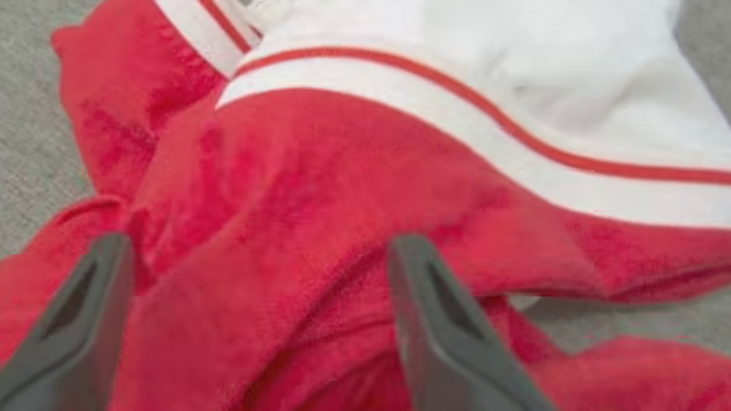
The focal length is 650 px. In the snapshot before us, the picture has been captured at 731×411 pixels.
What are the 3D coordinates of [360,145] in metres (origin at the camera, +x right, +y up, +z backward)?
(-0.001, 0.012, -0.125)

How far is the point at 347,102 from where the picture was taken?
12.8 centimetres

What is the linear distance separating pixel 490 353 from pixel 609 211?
8.6cm

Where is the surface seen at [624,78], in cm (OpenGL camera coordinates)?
(6.1, 3.0, -16.5)

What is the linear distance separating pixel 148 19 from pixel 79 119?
0.036 m

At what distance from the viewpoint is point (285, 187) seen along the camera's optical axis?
0.119m

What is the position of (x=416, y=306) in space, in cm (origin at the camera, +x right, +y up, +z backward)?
(0.7, -1.4, -9.0)

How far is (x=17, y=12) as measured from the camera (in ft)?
0.712

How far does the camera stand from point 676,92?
172 millimetres

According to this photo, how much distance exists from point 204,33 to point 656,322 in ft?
0.498

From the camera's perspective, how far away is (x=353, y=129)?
126 millimetres

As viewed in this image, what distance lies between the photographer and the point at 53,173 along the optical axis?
193 mm

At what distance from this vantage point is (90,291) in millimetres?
87

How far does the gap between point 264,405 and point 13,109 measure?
14.4cm

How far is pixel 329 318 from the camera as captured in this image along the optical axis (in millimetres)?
122

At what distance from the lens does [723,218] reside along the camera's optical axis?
0.541 feet

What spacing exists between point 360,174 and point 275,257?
23mm
